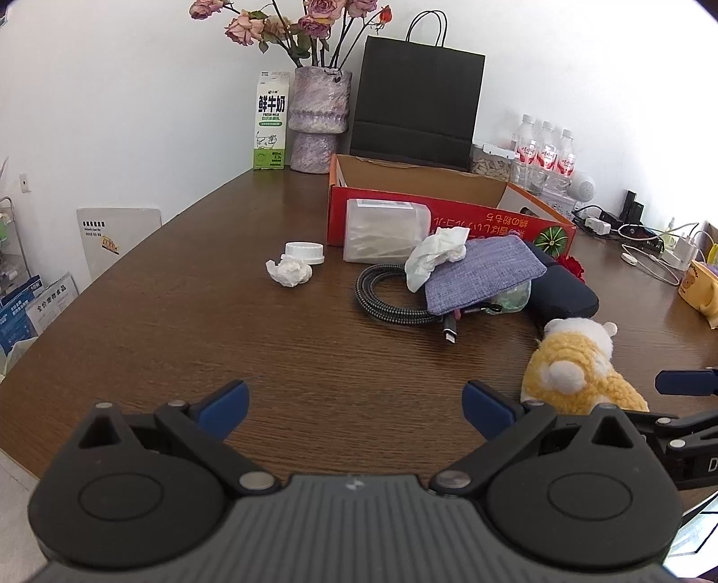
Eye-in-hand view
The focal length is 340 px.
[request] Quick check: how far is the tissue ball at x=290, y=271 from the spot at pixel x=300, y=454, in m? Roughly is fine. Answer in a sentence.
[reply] The distance of the tissue ball at x=290, y=271 from the spot at pixel x=300, y=454 is about 0.17 metres.
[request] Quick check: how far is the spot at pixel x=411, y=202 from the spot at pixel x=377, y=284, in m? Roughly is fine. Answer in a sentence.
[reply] The distance of the spot at pixel x=411, y=202 from the spot at pixel x=377, y=284 is about 0.10 metres.
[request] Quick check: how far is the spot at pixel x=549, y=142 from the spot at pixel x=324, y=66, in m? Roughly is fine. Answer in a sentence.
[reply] The distance of the spot at pixel x=549, y=142 from the spot at pixel x=324, y=66 is about 0.57 metres.
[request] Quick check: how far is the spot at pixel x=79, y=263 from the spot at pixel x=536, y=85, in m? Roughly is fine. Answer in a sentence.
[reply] The distance of the spot at pixel x=79, y=263 from the spot at pixel x=536, y=85 is about 1.66 metres.
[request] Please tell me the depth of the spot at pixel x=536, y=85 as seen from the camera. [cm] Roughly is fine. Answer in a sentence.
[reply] In this image, the depth of the spot at pixel x=536, y=85 is roughly 63 centimetres.
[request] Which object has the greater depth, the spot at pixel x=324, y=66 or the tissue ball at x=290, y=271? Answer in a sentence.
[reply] Of the spot at pixel x=324, y=66 and the tissue ball at x=290, y=271, the camera is farther from the spot at pixel x=324, y=66.
